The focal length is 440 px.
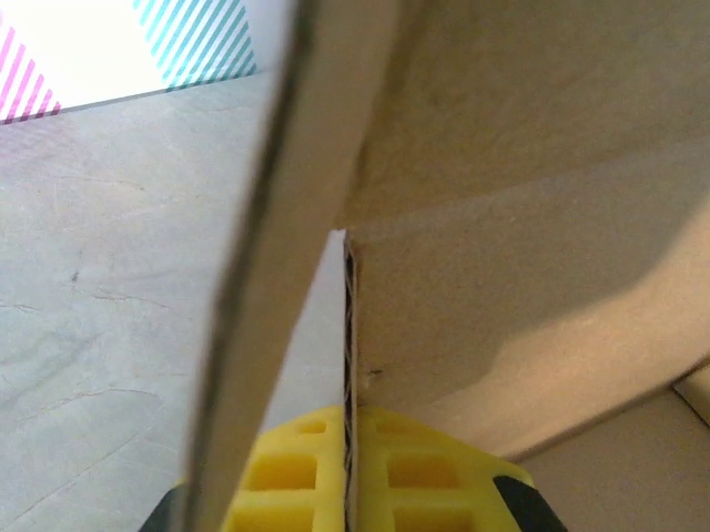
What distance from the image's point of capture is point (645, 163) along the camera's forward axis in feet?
0.240

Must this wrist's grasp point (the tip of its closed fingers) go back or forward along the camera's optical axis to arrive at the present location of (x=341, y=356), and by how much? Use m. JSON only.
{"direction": "forward", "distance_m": 0.151}

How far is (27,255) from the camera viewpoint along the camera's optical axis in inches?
11.34

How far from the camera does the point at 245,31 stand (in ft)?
1.261

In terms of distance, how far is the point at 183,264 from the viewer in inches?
11.12

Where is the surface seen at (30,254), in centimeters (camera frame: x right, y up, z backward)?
(-21.3, 0.9, -28.9)

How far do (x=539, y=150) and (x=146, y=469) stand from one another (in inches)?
8.94

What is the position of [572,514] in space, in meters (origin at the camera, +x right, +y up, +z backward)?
(0.101, -0.112, -0.195)

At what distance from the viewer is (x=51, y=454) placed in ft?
0.706

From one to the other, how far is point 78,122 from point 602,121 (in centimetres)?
42.2

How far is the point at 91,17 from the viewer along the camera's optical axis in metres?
0.339

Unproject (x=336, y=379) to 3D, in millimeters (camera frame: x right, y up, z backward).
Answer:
(-7, -61, -236)

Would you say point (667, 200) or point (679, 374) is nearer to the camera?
point (667, 200)

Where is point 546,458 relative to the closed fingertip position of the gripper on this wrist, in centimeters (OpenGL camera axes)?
(9.4, -5.7, -11.5)

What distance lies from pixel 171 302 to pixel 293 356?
0.085m

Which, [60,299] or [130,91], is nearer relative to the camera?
[60,299]

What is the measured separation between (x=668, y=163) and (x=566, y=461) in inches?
7.06

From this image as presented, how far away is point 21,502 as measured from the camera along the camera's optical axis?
0.667 feet

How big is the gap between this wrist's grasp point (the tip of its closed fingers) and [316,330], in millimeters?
162

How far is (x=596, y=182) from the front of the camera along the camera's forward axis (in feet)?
0.234

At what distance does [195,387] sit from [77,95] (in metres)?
0.303

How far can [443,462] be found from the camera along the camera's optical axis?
0.228 feet

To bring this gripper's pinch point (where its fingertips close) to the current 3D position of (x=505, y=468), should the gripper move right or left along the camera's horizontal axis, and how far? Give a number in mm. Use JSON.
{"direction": "right", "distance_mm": 23}

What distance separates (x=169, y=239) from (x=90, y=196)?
8.0 cm

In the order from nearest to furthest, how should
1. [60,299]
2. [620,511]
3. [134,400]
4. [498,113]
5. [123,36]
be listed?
1. [498,113]
2. [620,511]
3. [134,400]
4. [60,299]
5. [123,36]

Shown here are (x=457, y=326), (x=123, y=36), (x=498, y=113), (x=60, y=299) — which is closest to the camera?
(x=498, y=113)

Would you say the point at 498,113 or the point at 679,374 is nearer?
the point at 498,113
